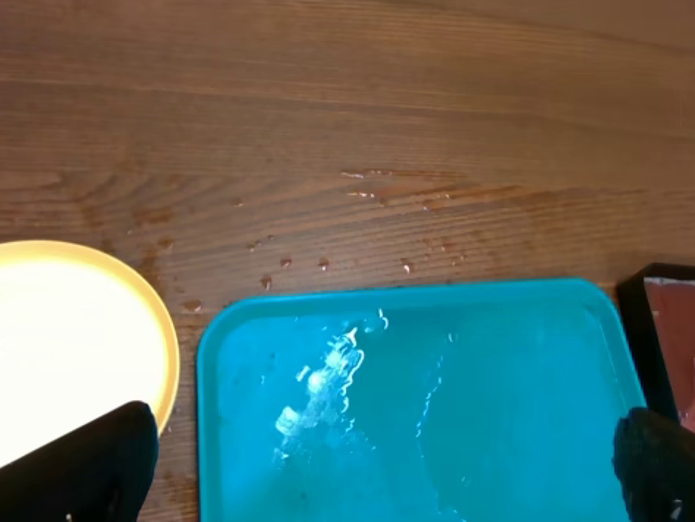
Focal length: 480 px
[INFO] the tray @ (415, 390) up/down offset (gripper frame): down by 0.211 m
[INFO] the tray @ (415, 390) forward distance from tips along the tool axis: 0.250 m
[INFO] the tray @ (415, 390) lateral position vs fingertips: right by 0.024 m
